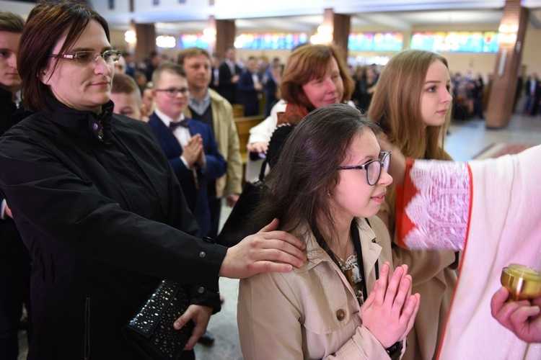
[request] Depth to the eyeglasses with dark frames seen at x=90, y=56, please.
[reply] The distance between the lens and the eyeglasses with dark frames seen at x=90, y=56 is 1206 millimeters.
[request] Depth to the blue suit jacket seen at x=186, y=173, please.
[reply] The distance between the lens and the blue suit jacket seen at x=186, y=173 is 2039 millimeters.
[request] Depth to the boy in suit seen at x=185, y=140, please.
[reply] The distance between the lens and the boy in suit seen at x=185, y=140 is 2170 millimeters.
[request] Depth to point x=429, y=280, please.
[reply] The distance between the lens and point x=429, y=280 is 1523 millimeters.
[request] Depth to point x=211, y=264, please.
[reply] The distance between the lens and point x=211, y=264 is 1092 millimeters.
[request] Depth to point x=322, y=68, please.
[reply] The distance between the lens and point x=322, y=68 is 1845 millimeters.
